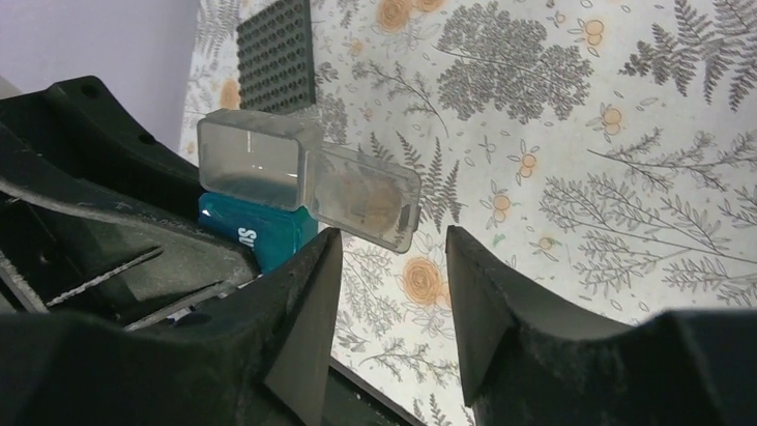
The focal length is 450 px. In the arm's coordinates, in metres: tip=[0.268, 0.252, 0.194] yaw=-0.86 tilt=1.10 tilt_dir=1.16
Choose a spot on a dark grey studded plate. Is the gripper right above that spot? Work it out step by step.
Dark grey studded plate: pixel (273, 41)
Going straight down, the gripper lands at: (585, 222)
Gap right in the image ≈ -0.322 m
Gap up in the image ≈ 0.196 m
Image right, in the arm's axes = (cos(yaw), sin(yaw)) = (cos(-0.86), sin(-0.86)) = (0.652, -0.758)
Image up, in the arm's axes = (-sin(yaw), cos(yaw)) = (0.758, 0.652)
Move = gap right × image right + gap up × image up = -0.322 × (0.652, -0.758) + 0.196 × (0.758, 0.652) = (-0.061, 0.372) m
Goal = tip + move = (0.268, 0.252) + (-0.061, 0.372) = (0.207, 0.624) m
Length of the move = √((-0.061)² + 0.372²) = 0.377 m
Lined up (within 0.02 m)? 0.377 ≥ 0.02, so no
